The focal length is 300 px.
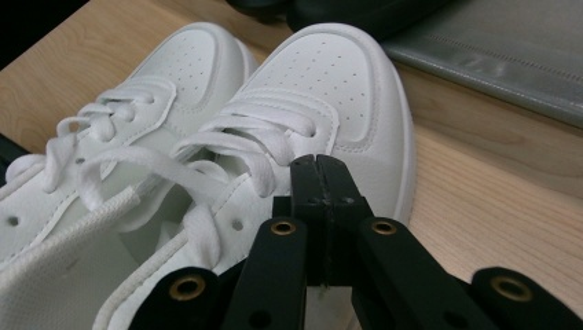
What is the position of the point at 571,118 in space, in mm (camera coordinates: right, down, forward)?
(145, -24, 154)

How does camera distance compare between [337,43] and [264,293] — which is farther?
[337,43]

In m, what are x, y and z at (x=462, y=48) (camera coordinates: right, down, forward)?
(0.112, -0.076, 0.193)

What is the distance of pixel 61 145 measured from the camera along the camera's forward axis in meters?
0.125

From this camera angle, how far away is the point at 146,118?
15.1cm

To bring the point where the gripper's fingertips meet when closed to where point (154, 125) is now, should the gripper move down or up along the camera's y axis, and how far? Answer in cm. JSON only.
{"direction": "up", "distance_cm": 2.6}

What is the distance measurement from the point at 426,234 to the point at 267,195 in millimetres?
97

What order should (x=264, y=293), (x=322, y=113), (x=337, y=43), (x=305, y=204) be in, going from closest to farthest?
(x=264, y=293) < (x=305, y=204) < (x=322, y=113) < (x=337, y=43)

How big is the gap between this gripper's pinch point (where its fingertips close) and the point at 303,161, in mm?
13

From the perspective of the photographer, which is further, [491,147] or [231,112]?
[491,147]

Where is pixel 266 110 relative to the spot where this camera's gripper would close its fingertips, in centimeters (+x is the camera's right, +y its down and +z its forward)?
(-1.9, -2.9, 1.1)

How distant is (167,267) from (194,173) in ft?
0.098

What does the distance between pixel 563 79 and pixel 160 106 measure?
0.722 ft

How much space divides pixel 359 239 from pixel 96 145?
0.124 m

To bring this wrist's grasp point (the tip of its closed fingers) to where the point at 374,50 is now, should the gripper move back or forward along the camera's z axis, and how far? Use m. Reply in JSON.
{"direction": "forward", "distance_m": 0.041}

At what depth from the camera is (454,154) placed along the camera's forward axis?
167mm

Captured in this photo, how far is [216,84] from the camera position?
171 millimetres

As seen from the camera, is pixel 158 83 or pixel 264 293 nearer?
pixel 264 293

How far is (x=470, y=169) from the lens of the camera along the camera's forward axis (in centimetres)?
16.0

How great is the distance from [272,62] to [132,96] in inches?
3.05

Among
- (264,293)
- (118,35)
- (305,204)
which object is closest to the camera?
(264,293)

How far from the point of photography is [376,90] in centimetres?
14.2

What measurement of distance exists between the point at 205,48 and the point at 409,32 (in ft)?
0.469

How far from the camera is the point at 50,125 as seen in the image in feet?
1.001

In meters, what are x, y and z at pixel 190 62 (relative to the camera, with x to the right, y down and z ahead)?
(-0.061, -0.062, 0.180)

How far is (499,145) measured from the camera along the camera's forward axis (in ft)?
0.531

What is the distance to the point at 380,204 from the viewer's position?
0.117m
